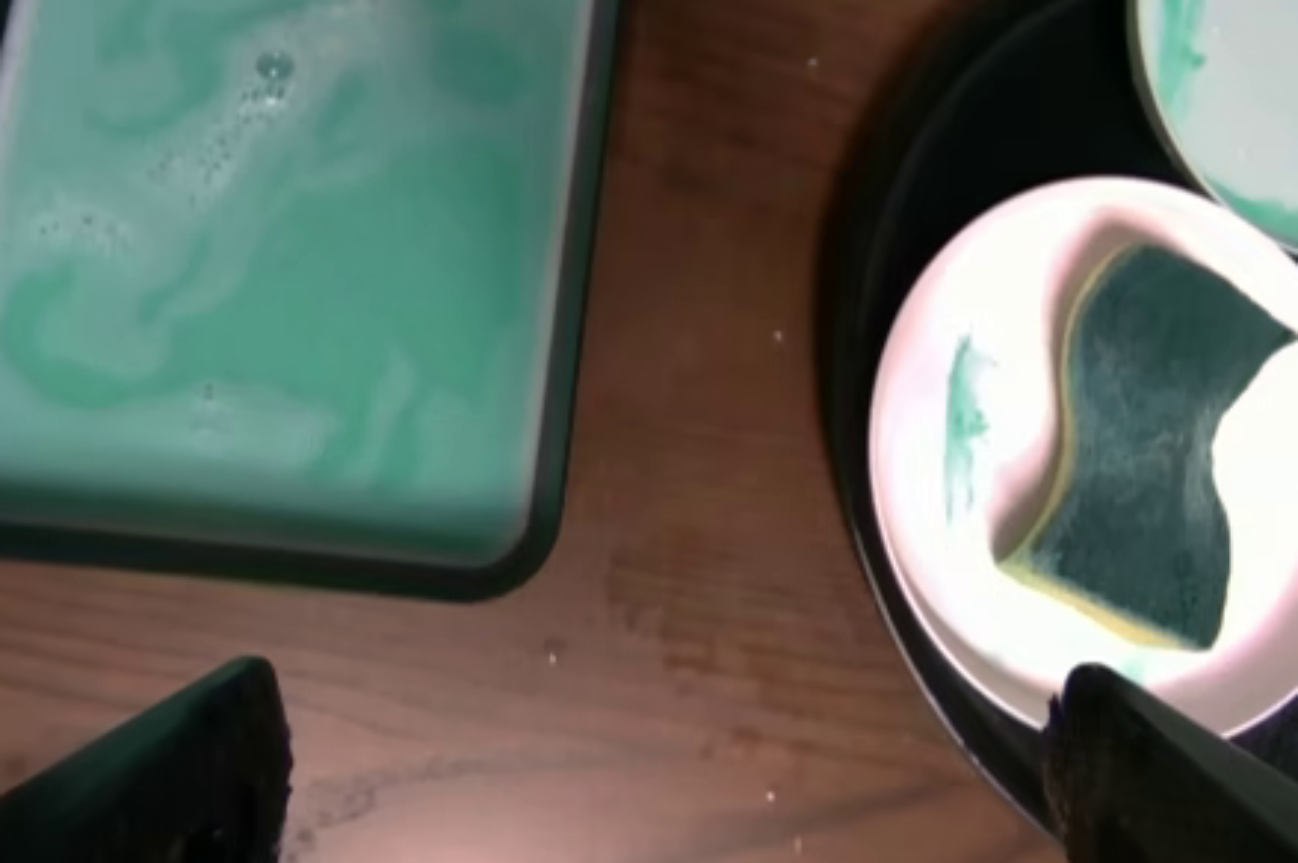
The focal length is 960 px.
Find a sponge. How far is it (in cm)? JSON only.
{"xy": [1172, 341], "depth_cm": 29.9}
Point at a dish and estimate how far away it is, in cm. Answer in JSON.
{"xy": [1296, 444], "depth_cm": 33.1}
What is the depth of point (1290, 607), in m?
0.321
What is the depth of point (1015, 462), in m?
0.317
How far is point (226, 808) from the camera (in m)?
0.085
